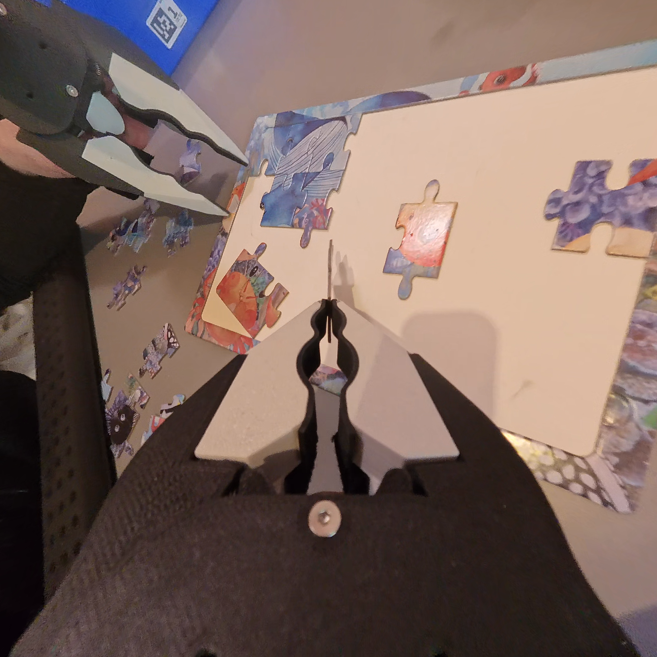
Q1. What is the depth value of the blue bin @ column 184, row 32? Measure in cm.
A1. 34.8 centimeters

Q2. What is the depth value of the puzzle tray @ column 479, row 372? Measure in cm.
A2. 14.2 centimeters

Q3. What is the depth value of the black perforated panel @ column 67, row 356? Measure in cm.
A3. 30.6 centimeters

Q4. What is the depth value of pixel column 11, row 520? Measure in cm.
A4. 26.9 centimeters

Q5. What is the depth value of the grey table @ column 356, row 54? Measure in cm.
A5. 22.3 centimeters

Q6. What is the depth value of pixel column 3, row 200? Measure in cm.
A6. 28.6 centimeters

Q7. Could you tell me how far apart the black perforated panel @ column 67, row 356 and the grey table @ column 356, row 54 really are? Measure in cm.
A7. 41.1 centimeters

